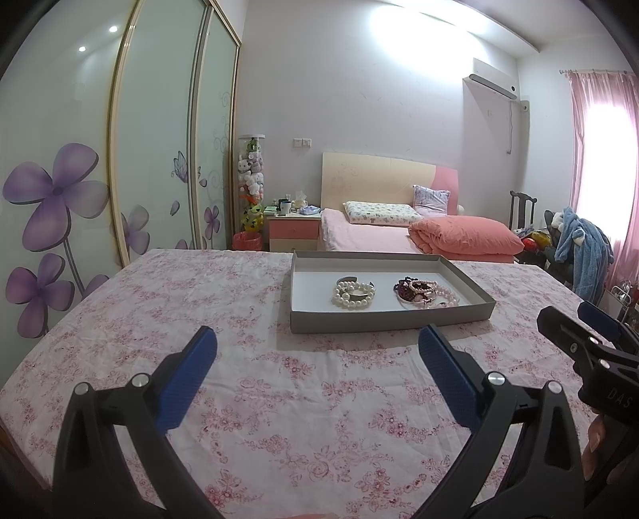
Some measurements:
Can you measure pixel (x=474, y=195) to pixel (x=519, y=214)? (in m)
Approximately 0.61 meters.
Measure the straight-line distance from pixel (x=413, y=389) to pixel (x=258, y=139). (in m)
Approximately 2.29 meters.
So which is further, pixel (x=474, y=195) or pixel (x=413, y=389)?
Pixel (x=474, y=195).
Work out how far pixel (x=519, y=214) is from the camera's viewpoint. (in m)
Approximately 2.04 meters.
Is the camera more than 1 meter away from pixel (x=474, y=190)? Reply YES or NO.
YES.
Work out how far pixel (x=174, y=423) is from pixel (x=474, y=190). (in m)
Approximately 3.11 meters.
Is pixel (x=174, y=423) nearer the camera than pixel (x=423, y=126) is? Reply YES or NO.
YES.
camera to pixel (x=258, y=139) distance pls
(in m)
Approximately 2.02 meters.
